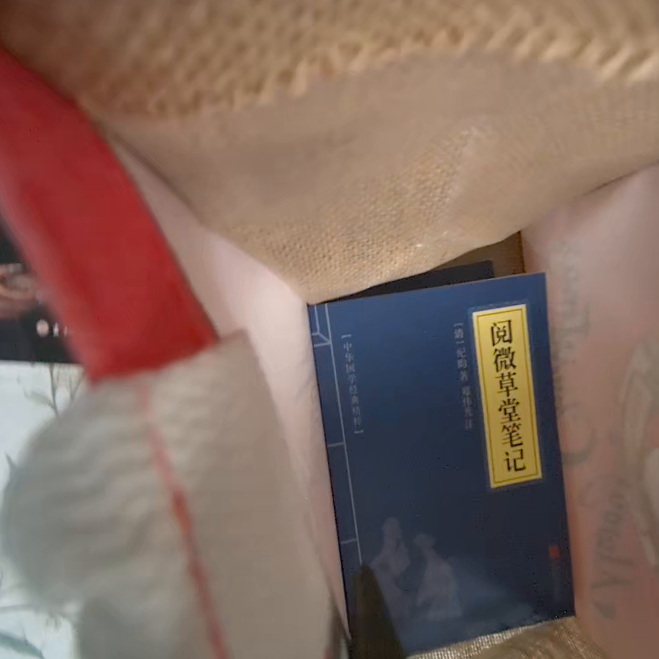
With the camera held level facing north, which way from centre lies the navy book, east or west? -> east
Sliding the camera sideways to get the navy book out of the shot quickest, which way should it move, left or right? -> left
